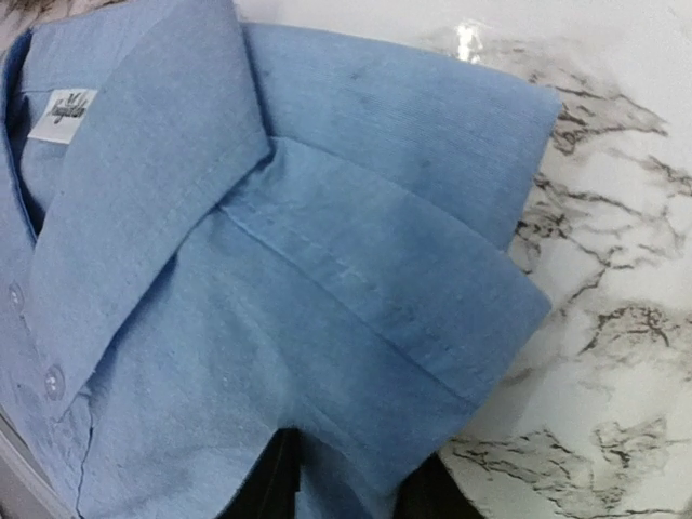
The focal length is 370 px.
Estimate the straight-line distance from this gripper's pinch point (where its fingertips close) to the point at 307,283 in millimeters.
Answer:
46

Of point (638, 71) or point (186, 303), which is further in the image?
point (186, 303)

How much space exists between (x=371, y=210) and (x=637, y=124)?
0.072m

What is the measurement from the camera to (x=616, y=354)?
74 millimetres

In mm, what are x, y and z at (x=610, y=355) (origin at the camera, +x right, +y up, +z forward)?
(69, -25, 74)

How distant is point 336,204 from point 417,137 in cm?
2.6

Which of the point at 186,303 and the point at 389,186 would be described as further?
the point at 186,303

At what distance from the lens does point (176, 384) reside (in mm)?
116

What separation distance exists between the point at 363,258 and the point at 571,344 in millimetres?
57

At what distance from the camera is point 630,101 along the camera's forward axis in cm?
6.6

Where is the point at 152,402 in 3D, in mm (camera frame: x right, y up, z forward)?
(-71, -56, 124)

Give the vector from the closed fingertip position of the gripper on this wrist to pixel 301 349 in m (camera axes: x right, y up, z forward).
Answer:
(-0.011, 0.028, 0.001)

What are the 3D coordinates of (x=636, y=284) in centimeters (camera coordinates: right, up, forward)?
(7.3, -0.7, 7.1)

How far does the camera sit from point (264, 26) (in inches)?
3.66

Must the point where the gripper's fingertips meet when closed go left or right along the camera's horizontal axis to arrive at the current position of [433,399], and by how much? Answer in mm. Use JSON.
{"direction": "right", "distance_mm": 22}

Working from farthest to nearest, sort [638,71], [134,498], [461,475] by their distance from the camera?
[134,498]
[461,475]
[638,71]

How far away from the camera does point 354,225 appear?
0.294ft

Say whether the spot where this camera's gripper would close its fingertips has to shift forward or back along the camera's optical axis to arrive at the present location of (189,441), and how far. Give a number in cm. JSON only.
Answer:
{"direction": "forward", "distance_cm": 2.5}

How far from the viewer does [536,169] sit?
0.245ft

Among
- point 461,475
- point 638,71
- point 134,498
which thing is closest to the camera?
point 638,71

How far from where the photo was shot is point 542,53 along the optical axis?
72 millimetres

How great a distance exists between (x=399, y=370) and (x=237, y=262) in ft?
0.171

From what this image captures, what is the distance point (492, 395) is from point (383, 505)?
42 millimetres

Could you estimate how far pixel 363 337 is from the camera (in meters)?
0.089

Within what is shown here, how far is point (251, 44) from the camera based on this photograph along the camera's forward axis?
0.095 meters

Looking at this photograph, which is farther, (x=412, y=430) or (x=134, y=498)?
(x=134, y=498)

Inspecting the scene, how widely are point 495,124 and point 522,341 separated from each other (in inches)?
2.00
